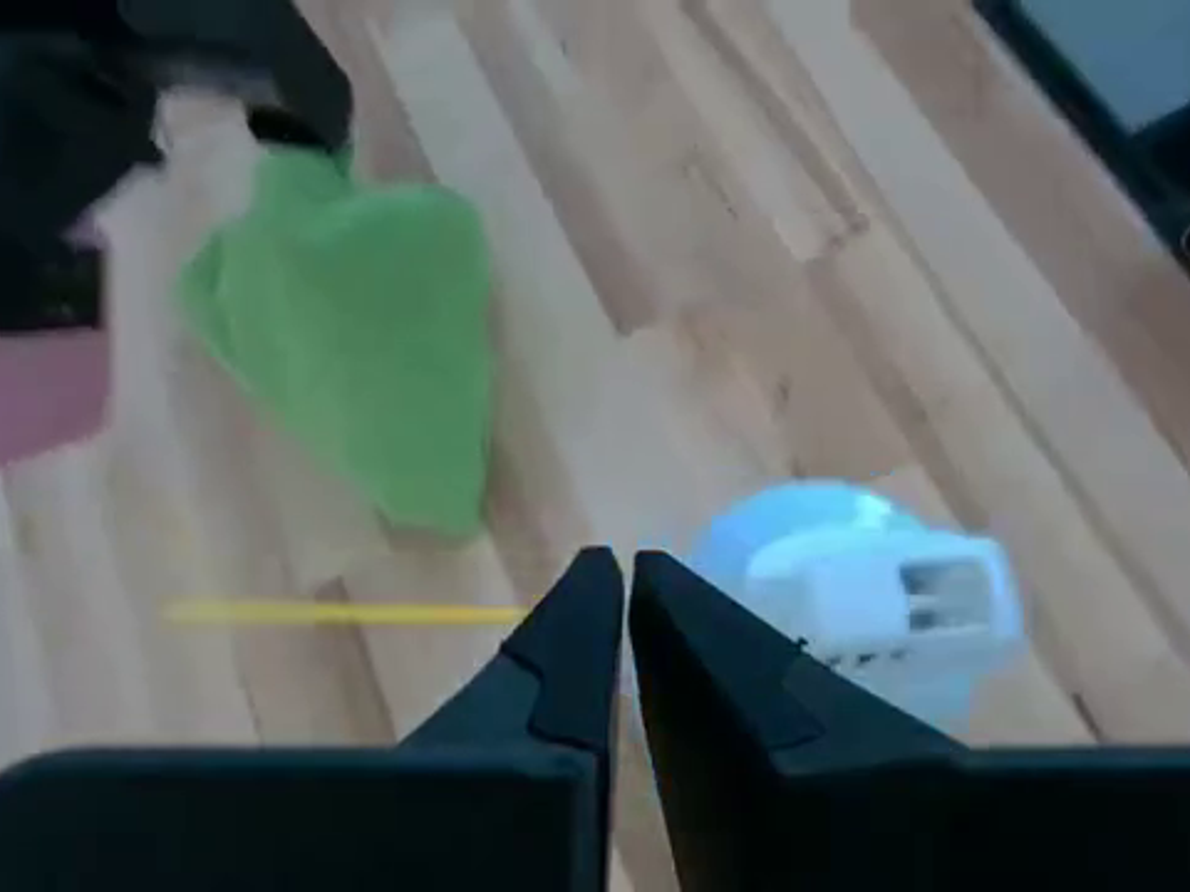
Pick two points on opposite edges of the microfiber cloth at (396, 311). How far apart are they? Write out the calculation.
Real size ~ 12.7 cm
Opposite edges: (290, 435), (478, 217)
Size in pixels = sqrt((478 - 290)**2 + (435 - 217)**2) = 288 px
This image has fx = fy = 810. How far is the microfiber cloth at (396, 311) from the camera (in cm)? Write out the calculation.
Depth = focal length * real size / size in pixels = 810 * 12.7 / 288 = 35.7 cm
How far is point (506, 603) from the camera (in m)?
0.35
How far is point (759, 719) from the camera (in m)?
0.06
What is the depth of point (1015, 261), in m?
0.35
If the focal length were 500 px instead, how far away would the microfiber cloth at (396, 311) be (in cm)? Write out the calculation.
Depth = focal length * real size / size in pixels = 500 * 12.7 / 288 = 22.0 cm
